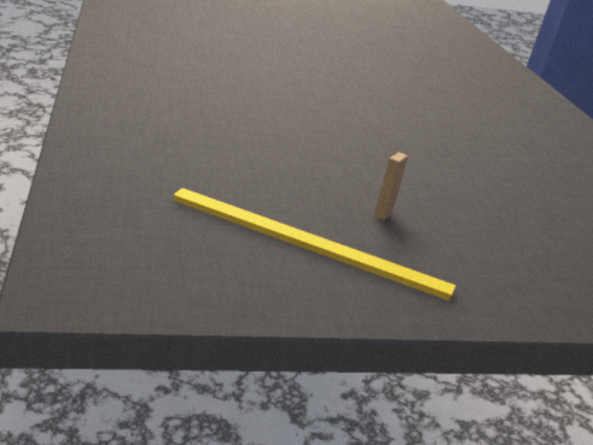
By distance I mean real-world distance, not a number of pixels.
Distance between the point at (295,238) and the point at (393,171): 100 mm
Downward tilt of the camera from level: 30°
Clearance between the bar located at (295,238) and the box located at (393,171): 66 mm
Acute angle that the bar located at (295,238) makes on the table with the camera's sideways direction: 23°
